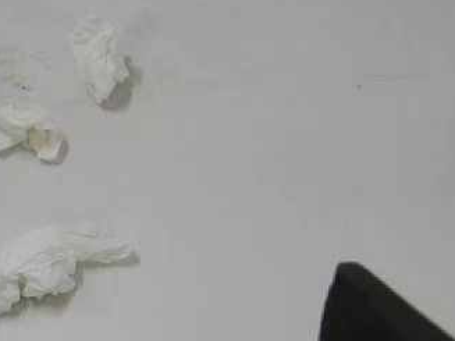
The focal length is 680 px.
<question>Does the wads at pixel (x=18, y=127) sit on the left-hand side of the gripper in this picture? Reply YES or NO.</question>
<answer>YES</answer>
<question>how far in front of the tool tip is the wads at pixel (x=18, y=127), along the approach</question>
<answer>311 mm</answer>
